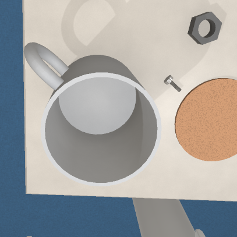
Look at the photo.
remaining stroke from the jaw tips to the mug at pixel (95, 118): 0.209 meters
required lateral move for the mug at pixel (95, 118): left
